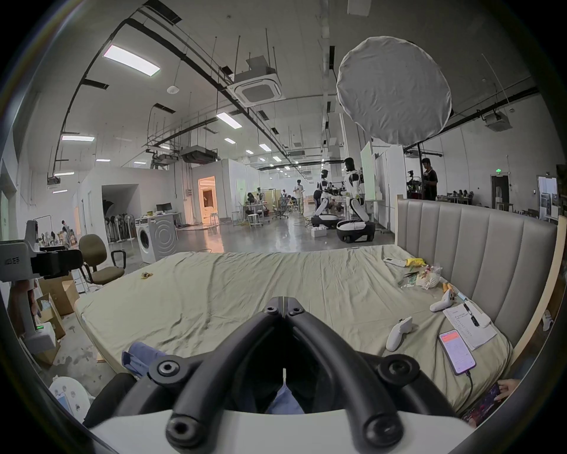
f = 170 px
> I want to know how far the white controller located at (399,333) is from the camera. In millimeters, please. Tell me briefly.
The range from the camera to the white controller located at (399,333) is 338 millimeters.
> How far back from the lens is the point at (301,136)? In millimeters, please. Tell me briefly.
Along the camera's viewing axis, the point at (301,136) is 6869 millimeters out.
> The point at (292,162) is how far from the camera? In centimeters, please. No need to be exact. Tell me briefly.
Measured from the camera, the point at (292,162) is 694 centimeters away.
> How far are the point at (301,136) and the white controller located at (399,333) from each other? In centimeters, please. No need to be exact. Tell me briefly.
Straight-line distance, the point at (301,136) to the white controller located at (399,333): 788 centimeters.
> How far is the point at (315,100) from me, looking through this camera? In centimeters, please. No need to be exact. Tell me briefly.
In camera coordinates, the point at (315,100) has a depth of 486 centimeters.
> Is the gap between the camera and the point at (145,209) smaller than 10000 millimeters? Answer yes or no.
Yes.
